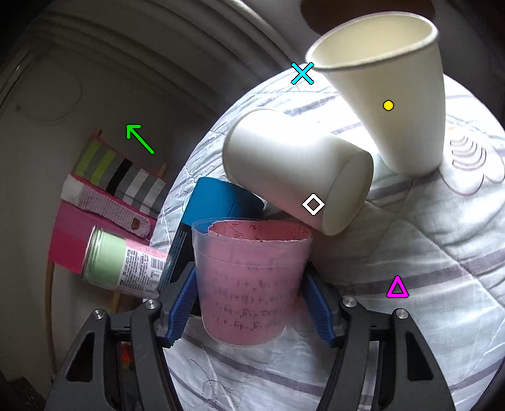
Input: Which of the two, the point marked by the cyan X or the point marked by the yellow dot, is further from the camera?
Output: The point marked by the cyan X
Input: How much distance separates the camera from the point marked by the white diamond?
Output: Around 8.7 centimeters
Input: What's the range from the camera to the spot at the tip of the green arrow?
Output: Around 100.8 centimeters
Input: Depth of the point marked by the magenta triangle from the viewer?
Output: Around 7.7 centimeters
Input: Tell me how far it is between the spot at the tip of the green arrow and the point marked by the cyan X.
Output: Around 123.0 centimeters
